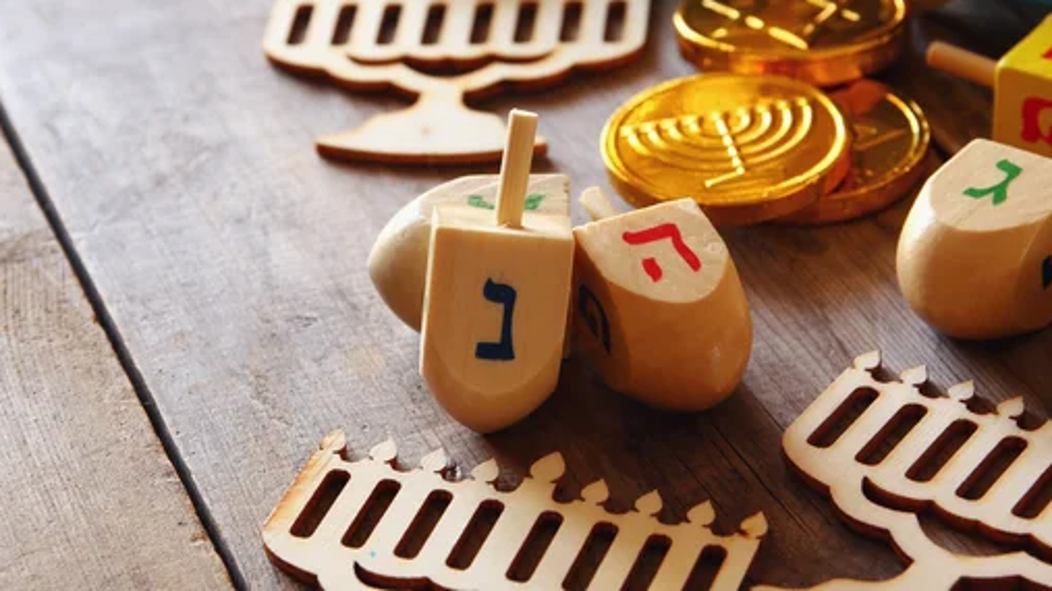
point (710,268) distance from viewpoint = 35.0 cm.
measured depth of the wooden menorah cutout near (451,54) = 43.1 cm.
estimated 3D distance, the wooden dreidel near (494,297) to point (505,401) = 1.6 cm.
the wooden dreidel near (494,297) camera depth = 34.5 cm.
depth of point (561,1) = 44.5 cm.
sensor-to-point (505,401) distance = 35.2 cm.
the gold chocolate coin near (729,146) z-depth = 39.8 cm.
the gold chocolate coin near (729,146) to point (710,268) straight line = 5.1 cm.
